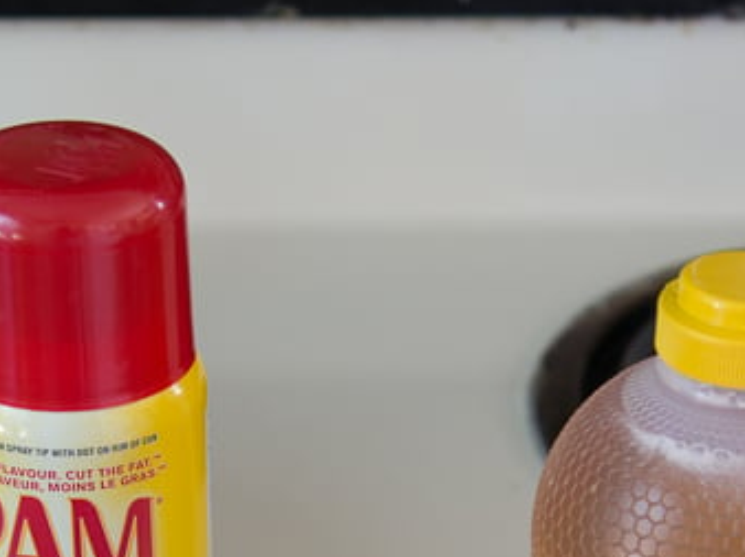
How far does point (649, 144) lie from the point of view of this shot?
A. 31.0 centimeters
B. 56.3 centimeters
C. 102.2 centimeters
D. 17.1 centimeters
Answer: C
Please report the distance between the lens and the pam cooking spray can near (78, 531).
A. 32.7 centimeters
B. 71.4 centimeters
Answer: B
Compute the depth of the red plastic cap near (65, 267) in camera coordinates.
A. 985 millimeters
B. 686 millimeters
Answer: B
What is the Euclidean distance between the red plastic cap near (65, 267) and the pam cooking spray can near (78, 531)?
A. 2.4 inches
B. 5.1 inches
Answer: A
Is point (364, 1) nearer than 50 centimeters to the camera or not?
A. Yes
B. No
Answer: B
